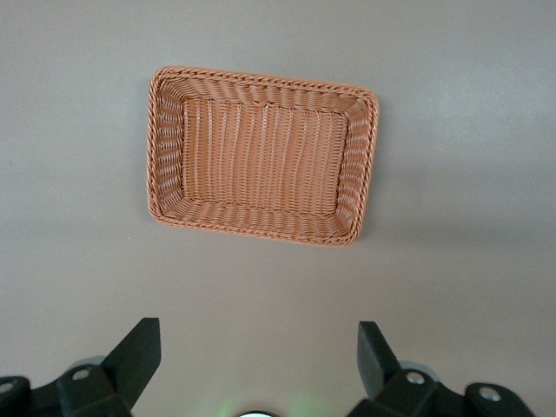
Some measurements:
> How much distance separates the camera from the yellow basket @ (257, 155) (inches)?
22.5 inches
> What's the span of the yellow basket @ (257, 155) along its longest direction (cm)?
34.3 centimeters
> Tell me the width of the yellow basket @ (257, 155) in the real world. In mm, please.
243 millimeters
